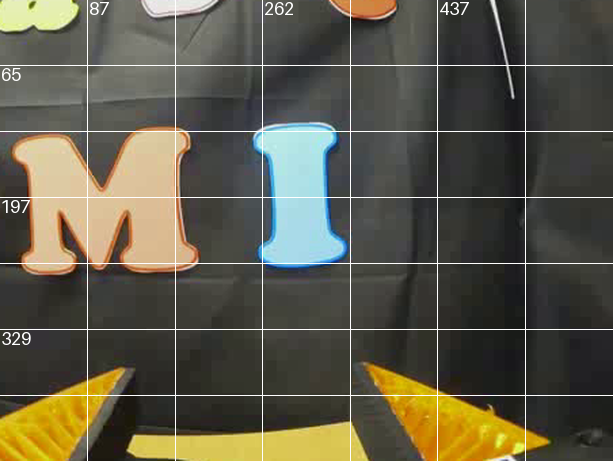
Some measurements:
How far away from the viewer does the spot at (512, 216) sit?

935 millimetres

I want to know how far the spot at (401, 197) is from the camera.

854 millimetres

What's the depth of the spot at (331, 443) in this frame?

690 millimetres

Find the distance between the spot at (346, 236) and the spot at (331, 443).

425 millimetres

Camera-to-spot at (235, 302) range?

789 millimetres

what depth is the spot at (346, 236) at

832 millimetres

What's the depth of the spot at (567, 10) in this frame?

843 millimetres

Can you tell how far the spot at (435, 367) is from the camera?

848 millimetres

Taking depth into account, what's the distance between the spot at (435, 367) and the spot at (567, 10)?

988 millimetres

